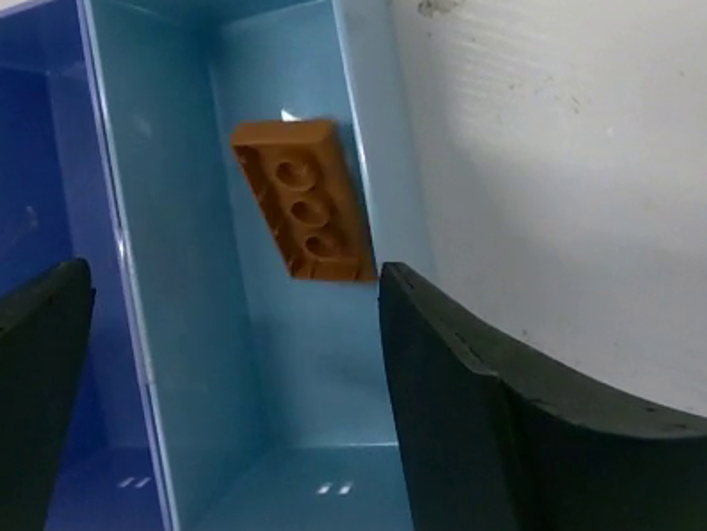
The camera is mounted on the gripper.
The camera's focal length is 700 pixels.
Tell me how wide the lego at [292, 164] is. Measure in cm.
2.8 centimeters
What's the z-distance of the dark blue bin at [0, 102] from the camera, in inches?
10.3 inches
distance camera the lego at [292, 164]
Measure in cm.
20.6 centimeters
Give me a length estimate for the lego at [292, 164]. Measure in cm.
5.4 centimeters
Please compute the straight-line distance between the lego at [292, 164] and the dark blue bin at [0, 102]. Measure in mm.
123 millimeters
